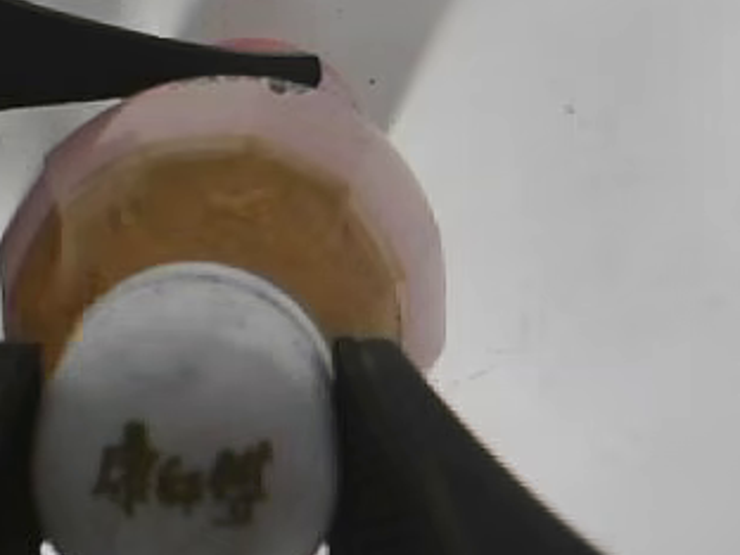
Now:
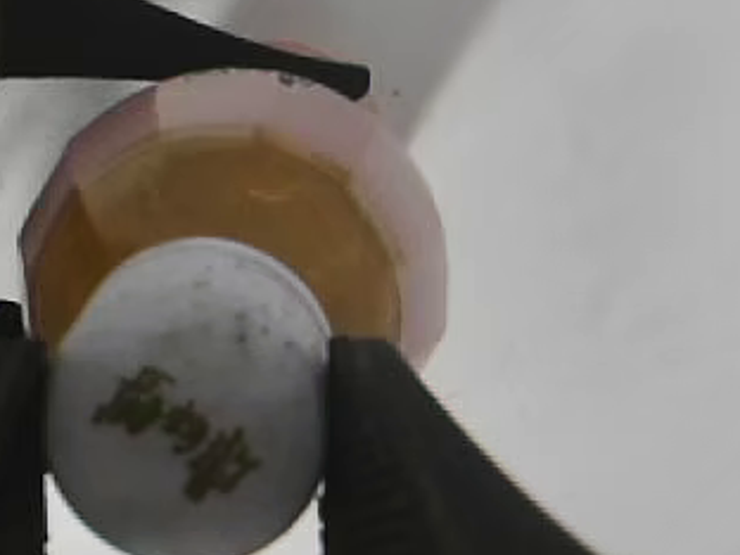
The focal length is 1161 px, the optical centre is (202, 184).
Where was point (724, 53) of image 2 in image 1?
[706, 5]
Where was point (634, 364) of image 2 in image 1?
[646, 334]
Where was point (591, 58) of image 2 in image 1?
[569, 24]
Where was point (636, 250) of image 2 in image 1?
[636, 217]
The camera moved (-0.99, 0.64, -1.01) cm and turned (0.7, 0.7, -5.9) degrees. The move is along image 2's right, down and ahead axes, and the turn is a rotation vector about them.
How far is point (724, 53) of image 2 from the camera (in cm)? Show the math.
Match in image 1: (706, 5)
Lens distortion: small
Without the rotation = (706, 5) rotated by (-0.7, -0.7, 5.9) degrees = (703, 72)
Parallax in x = 703 − 724 = -21 px
Pixels from centre = 703 − 202 = 501 px
Depth = (focal length × move right − pixels from centre × move ahead) / parallax = (1161 × (-0.99) − 501 × (-1.01)) / (-21) = (-1149.39 − (-506.01)) / (-21) = -643.38 / (-21) = 30.6 cm
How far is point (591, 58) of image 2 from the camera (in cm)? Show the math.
Match in image 1: (569, 24)
Lens distortion: small
Without the rotation = (569, 24) rotated by (-0.7, -0.7, 5.9) degrees = (567, 77)
Parallax in x = 567 − 591 = -24 px
Pixels from centre = 567 − 202 = 365 px
Depth = (focal length × move right − pixels from centre × move ahead) / parallax = (1161 × (-0.99) − 365 × (-1.01)) / (-24) = (-1149.39 − (-368.65)) / (-24) = -780.74 / (-24) = 32.5 cm
